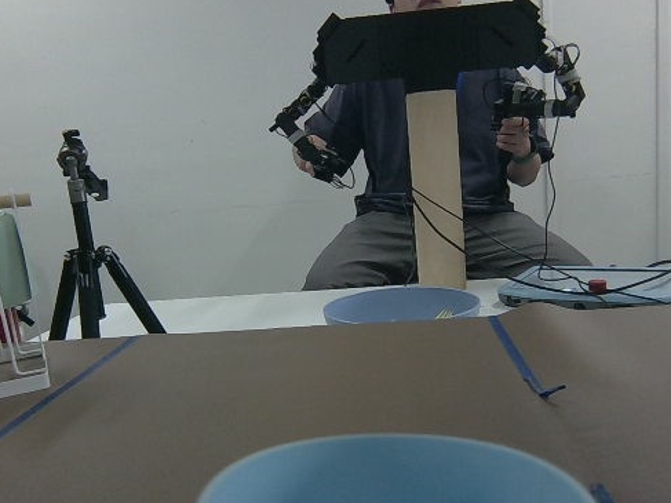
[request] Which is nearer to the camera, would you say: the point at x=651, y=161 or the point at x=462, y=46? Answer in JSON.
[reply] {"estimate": "point at x=462, y=46"}
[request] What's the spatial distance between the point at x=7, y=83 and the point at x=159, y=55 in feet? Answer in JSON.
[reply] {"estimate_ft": 2.1}
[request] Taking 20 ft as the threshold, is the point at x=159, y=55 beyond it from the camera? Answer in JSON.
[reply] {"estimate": false}
